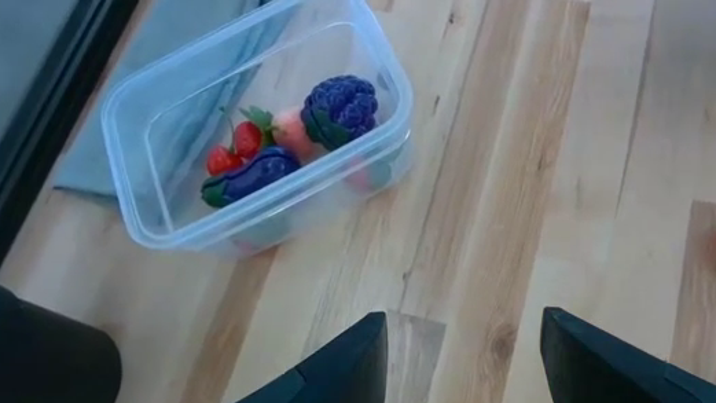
Euclidean distance to the tupperware at (164, 128) from fingertips: 11 inches.
